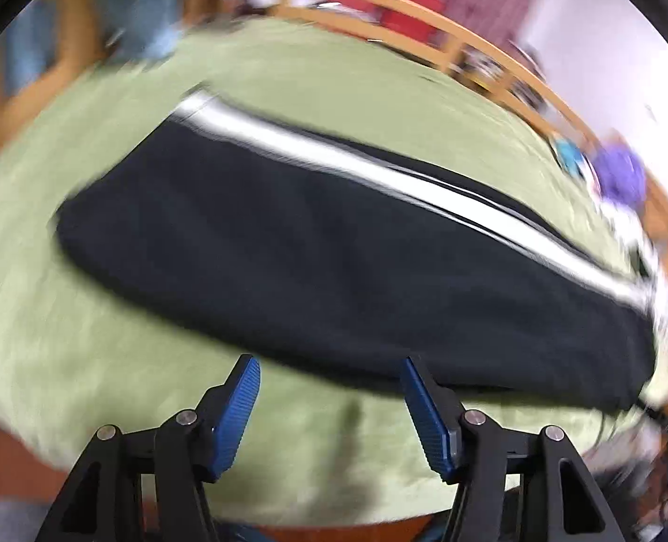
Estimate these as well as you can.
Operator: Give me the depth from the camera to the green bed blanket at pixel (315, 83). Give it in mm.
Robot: 457 mm from the camera.
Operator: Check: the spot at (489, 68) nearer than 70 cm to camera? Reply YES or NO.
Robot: NO
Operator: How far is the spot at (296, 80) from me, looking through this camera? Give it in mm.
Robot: That's 442 mm.
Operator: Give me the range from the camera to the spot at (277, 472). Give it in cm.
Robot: About 12.8 cm from the camera.
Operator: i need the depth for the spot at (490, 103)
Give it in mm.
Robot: It's roughly 906 mm from the lens.
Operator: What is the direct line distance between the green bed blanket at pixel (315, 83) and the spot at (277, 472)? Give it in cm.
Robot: Just about 56.4 cm.
